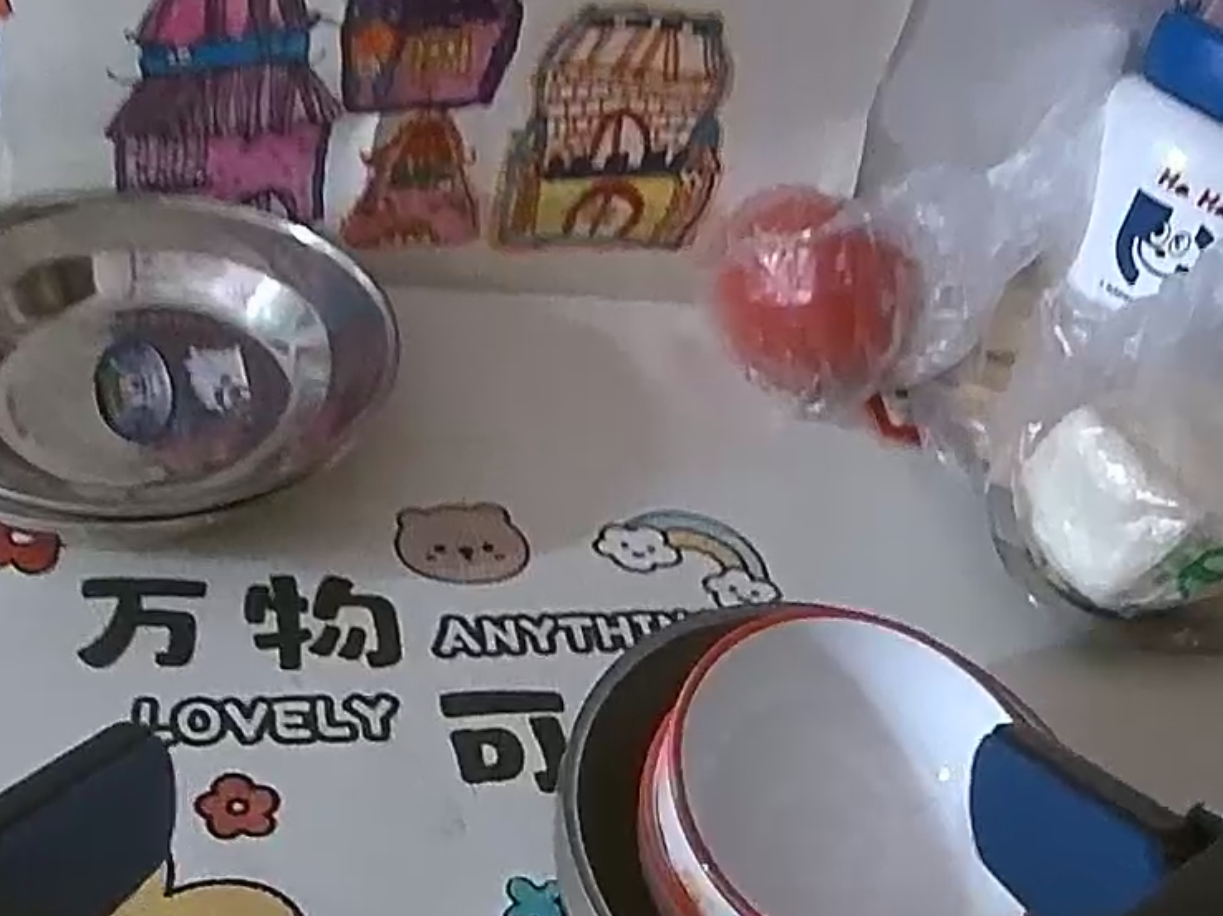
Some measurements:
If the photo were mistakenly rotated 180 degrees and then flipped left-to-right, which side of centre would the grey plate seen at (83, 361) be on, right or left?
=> Left
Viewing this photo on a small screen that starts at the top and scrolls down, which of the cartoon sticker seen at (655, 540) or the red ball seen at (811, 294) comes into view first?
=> The red ball
